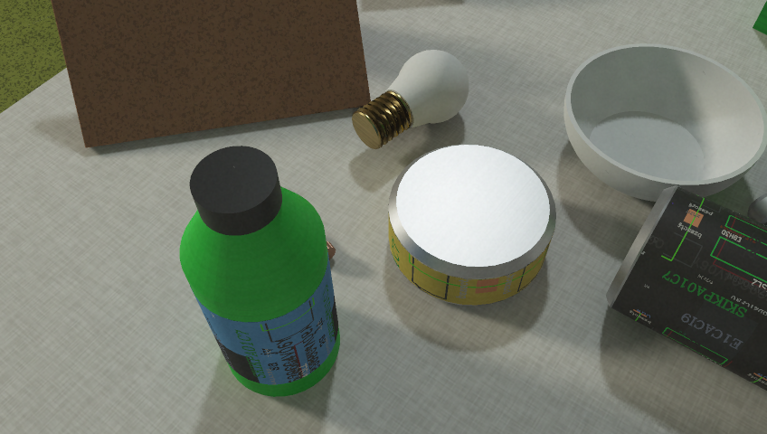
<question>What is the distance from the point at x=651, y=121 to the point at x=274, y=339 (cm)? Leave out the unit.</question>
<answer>27</answer>
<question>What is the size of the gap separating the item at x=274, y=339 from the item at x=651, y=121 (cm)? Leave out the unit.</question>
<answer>16</answer>
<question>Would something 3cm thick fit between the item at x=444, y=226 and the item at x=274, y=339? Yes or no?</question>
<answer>Yes</answer>
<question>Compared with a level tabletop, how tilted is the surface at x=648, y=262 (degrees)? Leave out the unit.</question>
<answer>48</answer>
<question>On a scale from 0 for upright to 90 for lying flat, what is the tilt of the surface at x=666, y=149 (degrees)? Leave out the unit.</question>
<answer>90</answer>
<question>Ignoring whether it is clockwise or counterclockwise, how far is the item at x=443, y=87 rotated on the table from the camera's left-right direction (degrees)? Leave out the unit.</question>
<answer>42</answer>
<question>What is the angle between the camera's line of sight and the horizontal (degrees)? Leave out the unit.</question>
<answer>54</answer>
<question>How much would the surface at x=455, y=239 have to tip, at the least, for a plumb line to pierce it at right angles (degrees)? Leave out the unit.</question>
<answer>0</answer>
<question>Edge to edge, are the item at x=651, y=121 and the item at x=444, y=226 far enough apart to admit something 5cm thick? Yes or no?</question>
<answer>No</answer>
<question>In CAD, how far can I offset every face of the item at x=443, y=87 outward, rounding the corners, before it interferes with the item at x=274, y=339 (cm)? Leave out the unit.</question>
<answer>9</answer>
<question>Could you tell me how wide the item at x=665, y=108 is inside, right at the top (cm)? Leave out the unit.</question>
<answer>10</answer>
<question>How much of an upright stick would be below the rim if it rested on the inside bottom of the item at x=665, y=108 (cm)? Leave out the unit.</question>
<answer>4</answer>
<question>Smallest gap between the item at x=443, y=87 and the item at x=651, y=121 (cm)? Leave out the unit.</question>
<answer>6</answer>
